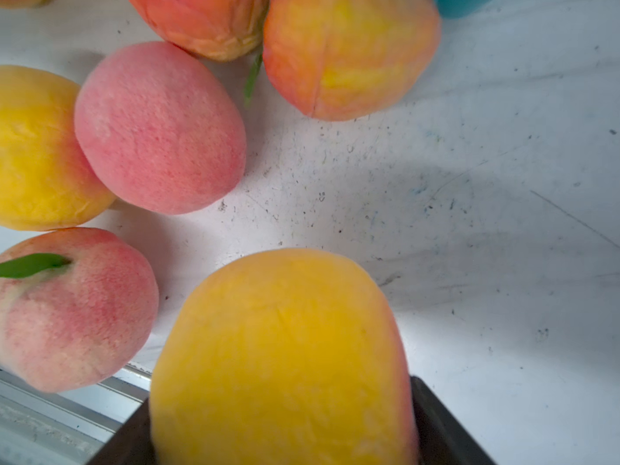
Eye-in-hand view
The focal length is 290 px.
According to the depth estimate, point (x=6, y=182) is 12.2 centimeters from the camera.
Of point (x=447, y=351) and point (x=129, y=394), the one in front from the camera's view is point (x=447, y=351).
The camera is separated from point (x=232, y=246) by 18.2 centimeters.
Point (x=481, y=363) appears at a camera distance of 16.7 centimeters.
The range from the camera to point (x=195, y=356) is 6.9 centimeters.
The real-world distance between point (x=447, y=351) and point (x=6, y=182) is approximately 23.0 centimeters.
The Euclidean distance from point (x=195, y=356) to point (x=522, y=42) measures 19.7 centimeters.
